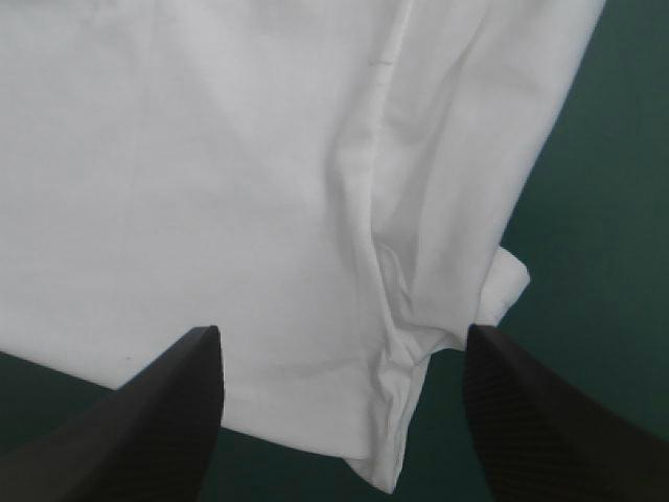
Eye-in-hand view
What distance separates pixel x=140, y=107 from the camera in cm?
Close to 24.0 cm.
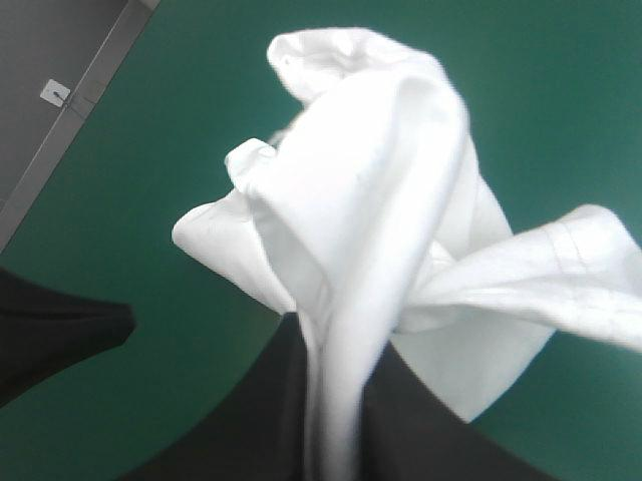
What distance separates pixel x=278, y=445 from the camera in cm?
Close to 6.7 cm.
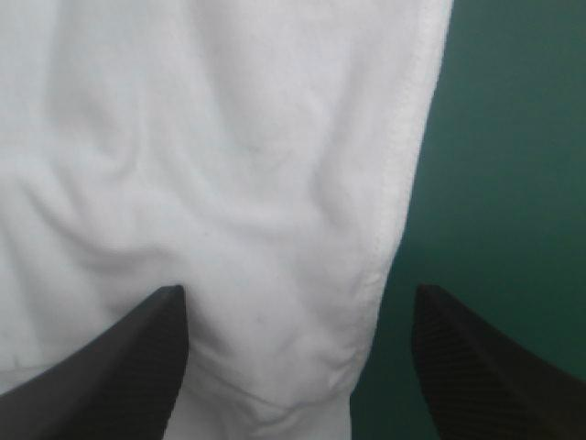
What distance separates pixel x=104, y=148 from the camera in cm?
Close to 12.8 cm.
